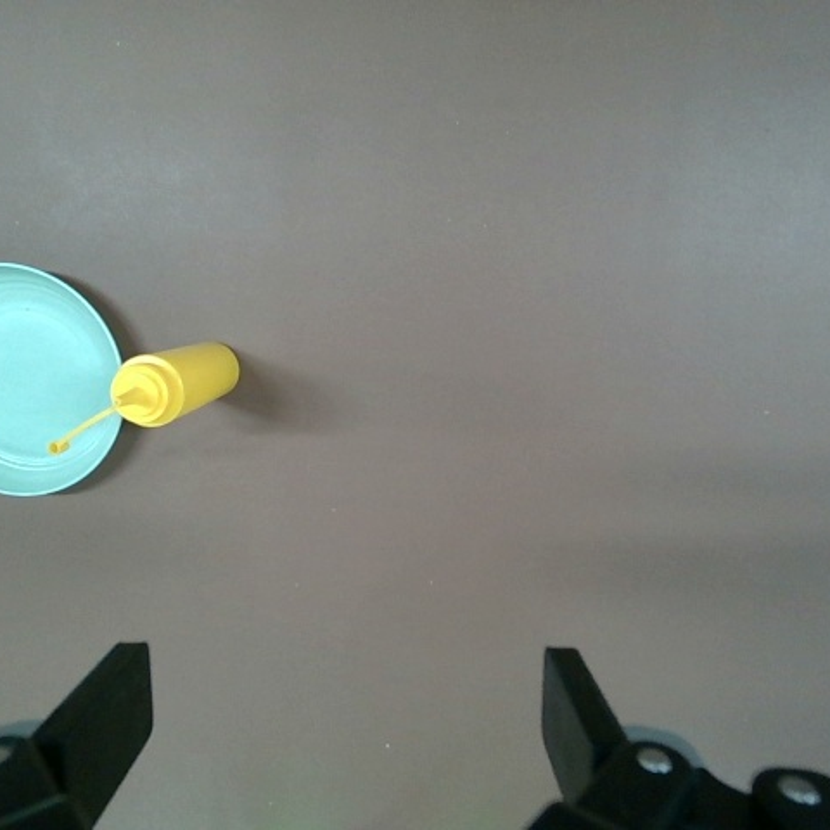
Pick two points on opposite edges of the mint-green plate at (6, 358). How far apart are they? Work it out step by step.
Actual span ~ 19.7 cm
Edge pixels: (9, 263), (9, 493)
Span in pixels = 493 - 263 = 230 px
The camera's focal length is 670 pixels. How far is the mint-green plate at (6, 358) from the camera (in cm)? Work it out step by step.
Depth = focal length * actual span / span in pixels = 670 * 19.7 / 230 = 57.4 cm
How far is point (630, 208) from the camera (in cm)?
52.2
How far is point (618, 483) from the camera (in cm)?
56.3
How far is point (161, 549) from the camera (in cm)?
60.4
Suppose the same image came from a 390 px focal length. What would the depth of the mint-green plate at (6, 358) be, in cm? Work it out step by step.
Depth = focal length * actual span / span in pixels = 390 * 19.7 / 230 = 33.4 cm
